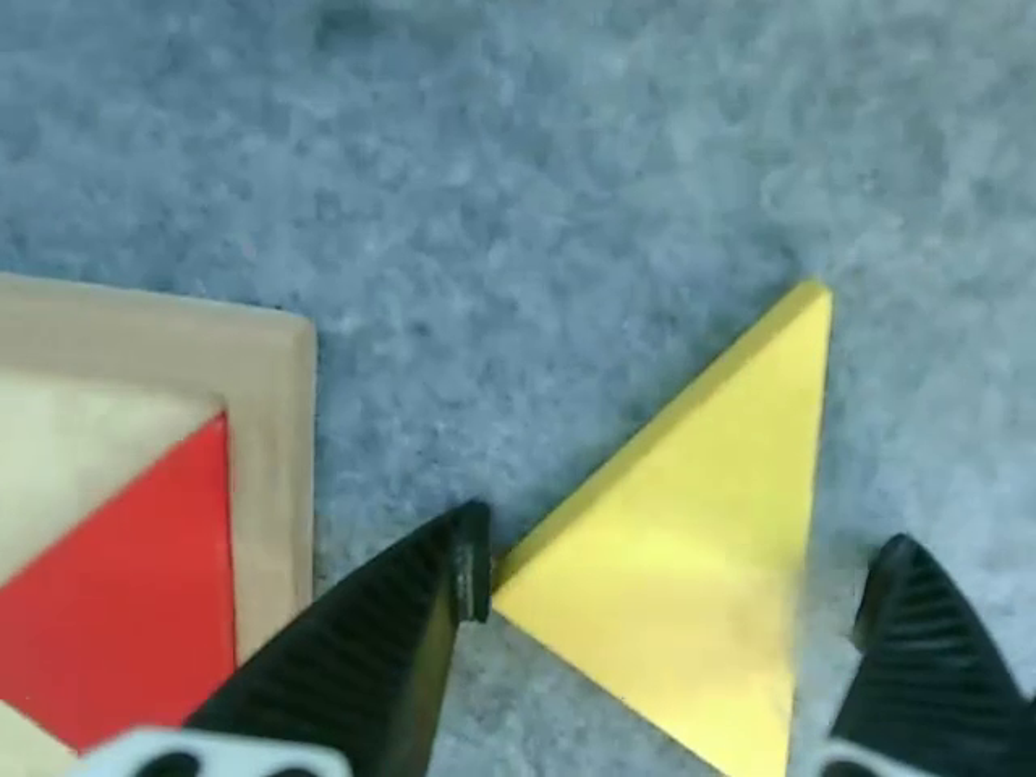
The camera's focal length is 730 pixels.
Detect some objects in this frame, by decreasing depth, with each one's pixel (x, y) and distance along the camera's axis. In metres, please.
- red triangle block: [127, 620], 0.114 m
- yellow triangle block: [669, 580], 0.113 m

